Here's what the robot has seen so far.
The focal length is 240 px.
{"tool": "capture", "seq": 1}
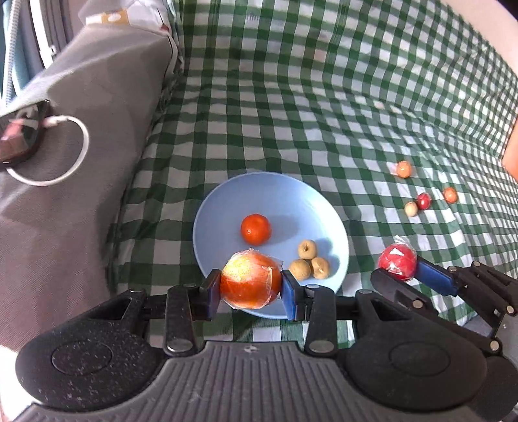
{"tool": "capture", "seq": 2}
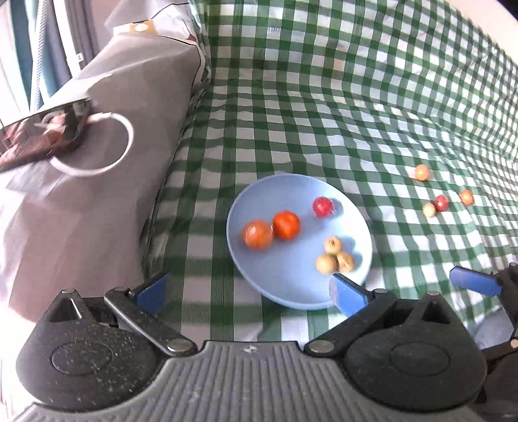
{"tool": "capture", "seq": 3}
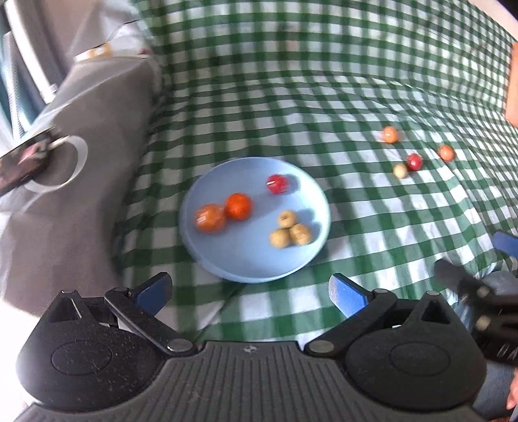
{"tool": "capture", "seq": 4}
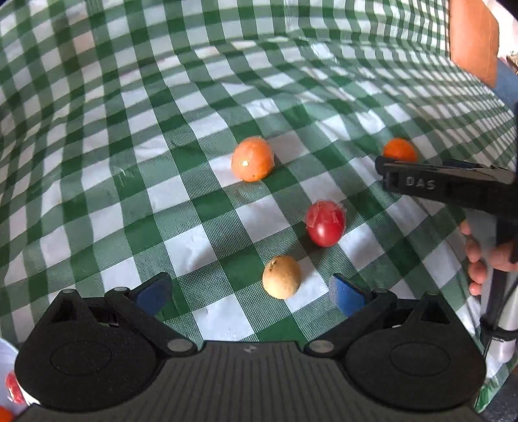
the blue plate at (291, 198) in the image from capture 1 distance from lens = 339 mm.
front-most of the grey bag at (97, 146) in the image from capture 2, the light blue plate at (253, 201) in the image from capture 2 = The grey bag.
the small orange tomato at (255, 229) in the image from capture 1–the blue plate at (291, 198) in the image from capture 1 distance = 84 mm.
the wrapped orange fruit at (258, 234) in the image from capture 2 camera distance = 285 mm.
